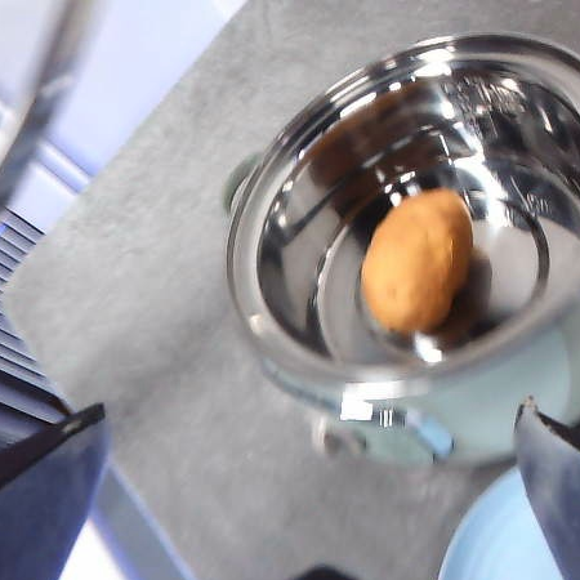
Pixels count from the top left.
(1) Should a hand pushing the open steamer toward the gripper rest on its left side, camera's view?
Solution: No
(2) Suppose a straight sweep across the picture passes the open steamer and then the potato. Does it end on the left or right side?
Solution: Left
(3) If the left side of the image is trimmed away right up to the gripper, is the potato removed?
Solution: No
